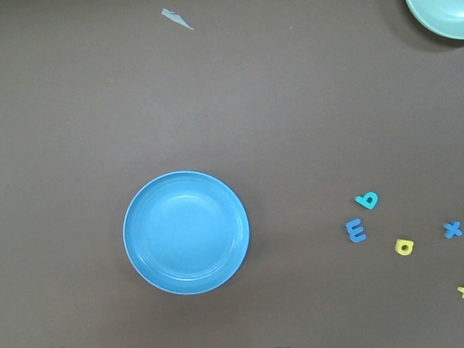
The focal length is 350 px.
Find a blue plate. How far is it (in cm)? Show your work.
Location: (186, 232)
Endpoints: (122, 233), (249, 233)
Size in the image = 249 - 122 = 127 px
Actual size ≈ 20.0 cm
Distance from the camera = focal length × actual size / size in the image = 350 × 20.0 / 127 = 55.1 cm
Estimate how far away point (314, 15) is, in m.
0.528
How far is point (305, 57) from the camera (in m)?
0.537
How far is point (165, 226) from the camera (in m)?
0.574
